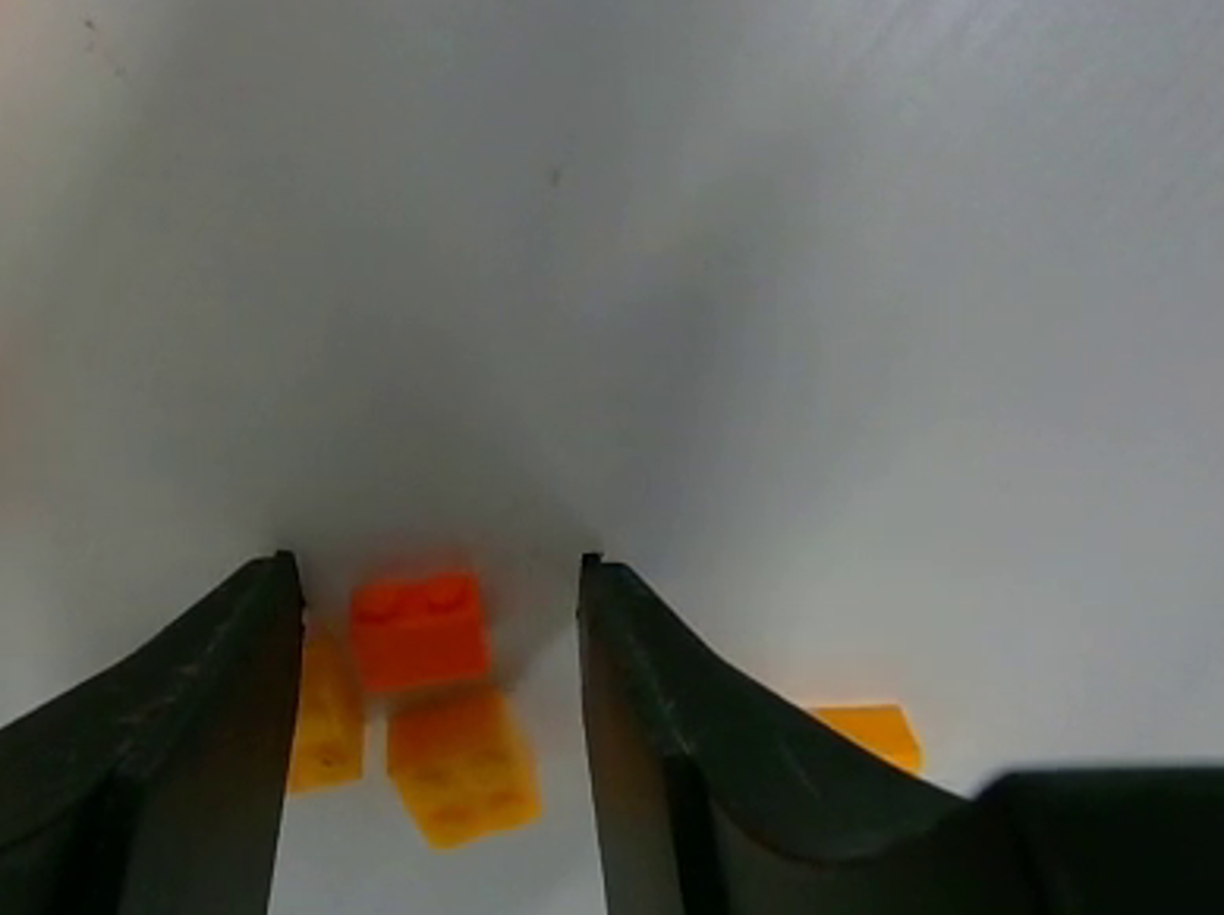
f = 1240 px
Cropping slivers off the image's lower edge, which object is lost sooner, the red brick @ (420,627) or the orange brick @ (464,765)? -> the orange brick
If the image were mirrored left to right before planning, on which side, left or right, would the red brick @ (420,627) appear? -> right
